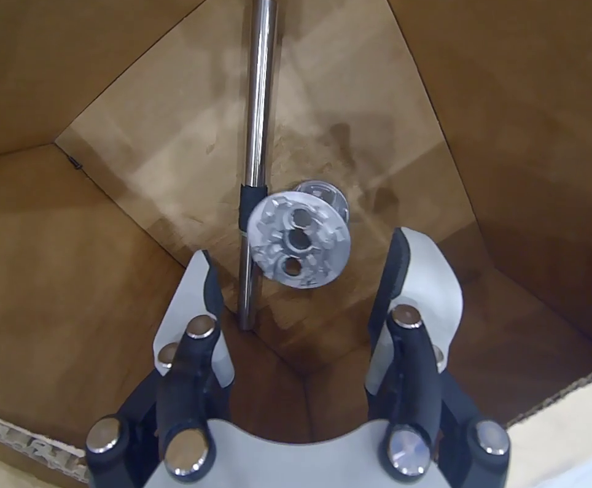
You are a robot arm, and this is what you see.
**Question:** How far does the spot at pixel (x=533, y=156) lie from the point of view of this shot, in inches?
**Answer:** Around 4.9 inches.

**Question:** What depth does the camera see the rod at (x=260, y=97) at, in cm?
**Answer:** That's 16.4 centimetres.

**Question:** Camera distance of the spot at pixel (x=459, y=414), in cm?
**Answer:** Maybe 7.3 centimetres.

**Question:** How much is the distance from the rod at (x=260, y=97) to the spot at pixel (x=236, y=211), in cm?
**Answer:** Around 8.2 centimetres, point to point.

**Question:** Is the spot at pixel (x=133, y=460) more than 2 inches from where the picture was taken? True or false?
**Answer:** True.

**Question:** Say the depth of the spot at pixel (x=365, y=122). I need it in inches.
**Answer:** Roughly 7.5 inches from the viewpoint.

